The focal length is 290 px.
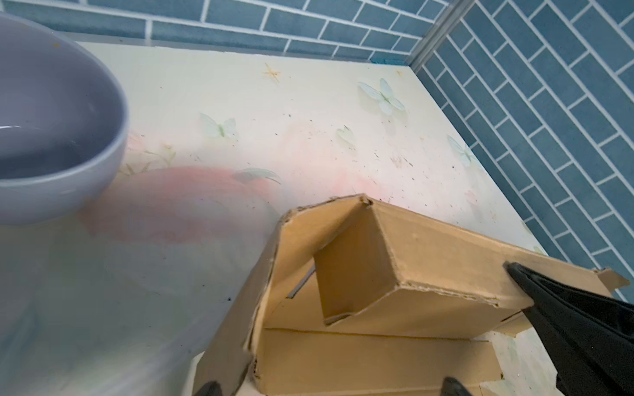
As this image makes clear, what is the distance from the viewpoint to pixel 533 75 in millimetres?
644

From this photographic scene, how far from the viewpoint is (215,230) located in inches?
10.74

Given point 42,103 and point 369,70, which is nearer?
point 42,103

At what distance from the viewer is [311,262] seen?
0.179 m

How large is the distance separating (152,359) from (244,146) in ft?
0.714

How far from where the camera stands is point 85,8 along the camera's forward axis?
0.328 metres

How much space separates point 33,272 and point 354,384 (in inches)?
10.07

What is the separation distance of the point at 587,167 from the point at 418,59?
458 millimetres

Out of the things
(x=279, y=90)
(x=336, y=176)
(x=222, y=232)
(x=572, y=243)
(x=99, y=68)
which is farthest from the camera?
(x=572, y=243)

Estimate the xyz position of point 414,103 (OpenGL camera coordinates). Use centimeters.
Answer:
(21.9, 19.4, -66.1)

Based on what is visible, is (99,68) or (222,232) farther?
(222,232)

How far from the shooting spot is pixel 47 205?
172 mm

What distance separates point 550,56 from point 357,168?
0.527 m

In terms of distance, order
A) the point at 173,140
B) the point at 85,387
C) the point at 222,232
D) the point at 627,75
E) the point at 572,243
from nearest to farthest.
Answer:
the point at 85,387, the point at 222,232, the point at 173,140, the point at 627,75, the point at 572,243

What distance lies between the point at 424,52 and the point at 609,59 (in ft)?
1.223

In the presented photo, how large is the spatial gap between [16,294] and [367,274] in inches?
8.62

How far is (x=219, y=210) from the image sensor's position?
28.5cm

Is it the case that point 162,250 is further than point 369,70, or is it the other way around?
point 369,70

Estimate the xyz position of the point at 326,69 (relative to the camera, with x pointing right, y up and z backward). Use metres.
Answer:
(0.018, 0.209, -0.533)

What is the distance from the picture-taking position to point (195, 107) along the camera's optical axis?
33.8cm

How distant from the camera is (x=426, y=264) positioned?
0.140 m

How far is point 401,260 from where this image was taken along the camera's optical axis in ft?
0.436

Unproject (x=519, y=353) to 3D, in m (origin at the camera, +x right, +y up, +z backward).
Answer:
(0.298, -0.213, -0.398)
